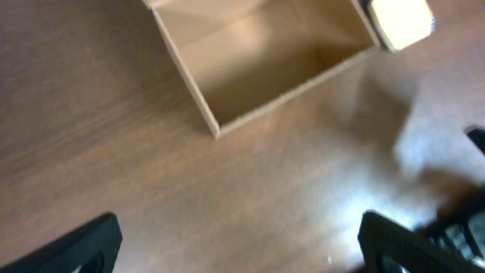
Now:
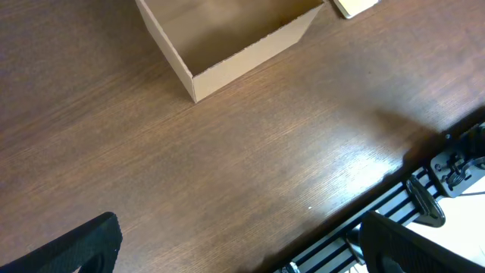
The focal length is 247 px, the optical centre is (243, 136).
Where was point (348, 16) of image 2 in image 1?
[394, 50]
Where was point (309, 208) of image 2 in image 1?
[329, 259]
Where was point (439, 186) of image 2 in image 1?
[476, 248]
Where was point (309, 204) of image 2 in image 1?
[329, 255]
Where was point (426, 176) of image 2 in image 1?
[461, 235]
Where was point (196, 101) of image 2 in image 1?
[217, 136]
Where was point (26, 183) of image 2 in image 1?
[27, 215]
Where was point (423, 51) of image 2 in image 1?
[472, 91]
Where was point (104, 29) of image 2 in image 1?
[120, 47]
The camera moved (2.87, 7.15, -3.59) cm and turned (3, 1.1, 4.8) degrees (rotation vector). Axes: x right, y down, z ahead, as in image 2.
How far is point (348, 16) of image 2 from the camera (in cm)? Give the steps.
Match in image 1: (394, 50)
Lens distortion: small
With the camera's turn undone = (394, 50) rotated by (-3, -1.1, -4.8) degrees = (378, 53)
Shift in y = 53 - 16 = 37 px
Pixels from centre = 53 - 136 = -83 px
Depth = (focal length × move down - pixels from centre × move ahead) / shift = (247 × 7.15 - (-83) × (-3.59)) / 37 = (1766.05 - 297.97) / 37 = 1468.08 / 37 = 39.7 cm
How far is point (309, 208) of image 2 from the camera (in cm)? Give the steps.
Match in image 1: (329, 259)
Lens distortion: small
With the camera's turn undone = (329, 259) rotated by (-3, -1.1, -4.8) degrees = (337, 267)
Shift in y = 267 - 208 = 59 px
Pixels from centre = 267 - 136 = 131 px
Depth = (focal length × move down - pixels from centre × move ahead) / shift = (247 × 7.15 - 131 × (-3.59)) / 59 = (1766.05 - (-470.29)) / 59 = 2236.34 / 59 = 37.9 cm
